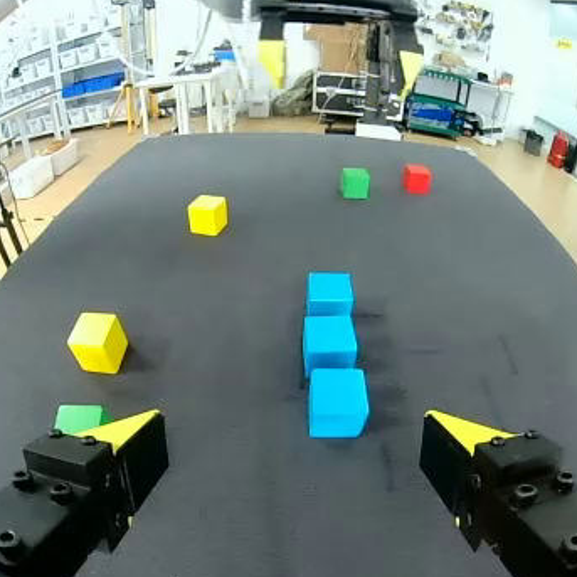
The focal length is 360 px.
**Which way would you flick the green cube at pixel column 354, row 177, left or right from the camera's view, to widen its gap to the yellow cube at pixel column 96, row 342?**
right

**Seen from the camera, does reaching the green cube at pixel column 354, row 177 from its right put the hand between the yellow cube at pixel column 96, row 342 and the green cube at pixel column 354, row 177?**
no

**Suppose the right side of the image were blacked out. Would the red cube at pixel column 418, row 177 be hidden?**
yes

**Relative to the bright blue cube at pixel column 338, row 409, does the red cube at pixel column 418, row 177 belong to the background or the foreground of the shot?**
the background

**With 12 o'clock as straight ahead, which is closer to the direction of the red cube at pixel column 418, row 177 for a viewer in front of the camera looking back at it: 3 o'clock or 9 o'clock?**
9 o'clock

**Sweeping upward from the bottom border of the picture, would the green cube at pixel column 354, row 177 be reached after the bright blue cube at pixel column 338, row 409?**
yes

